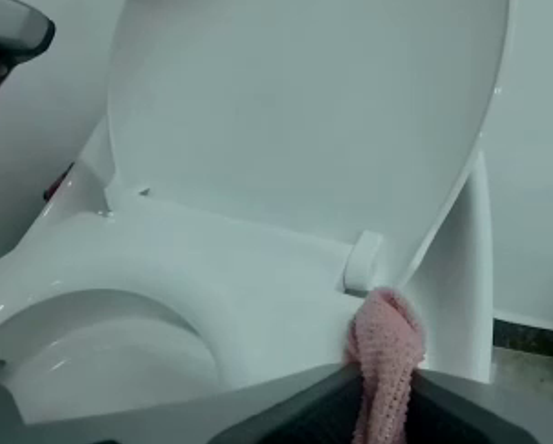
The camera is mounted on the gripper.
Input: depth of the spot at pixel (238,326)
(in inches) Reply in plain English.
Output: Roughly 5.9 inches from the viewpoint.
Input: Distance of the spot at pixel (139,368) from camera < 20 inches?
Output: yep
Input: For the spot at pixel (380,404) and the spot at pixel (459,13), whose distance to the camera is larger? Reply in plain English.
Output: The spot at pixel (459,13) lies farther out.
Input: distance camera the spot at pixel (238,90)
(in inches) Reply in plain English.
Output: Approximately 9.0 inches.
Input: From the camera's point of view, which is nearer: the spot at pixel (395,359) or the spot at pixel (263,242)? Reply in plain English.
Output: Going with the spot at pixel (395,359).
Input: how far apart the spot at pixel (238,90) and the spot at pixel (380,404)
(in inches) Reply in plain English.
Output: The distance is about 9.3 inches.
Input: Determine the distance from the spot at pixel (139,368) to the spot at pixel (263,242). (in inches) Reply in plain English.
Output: Roughly 7.2 inches.
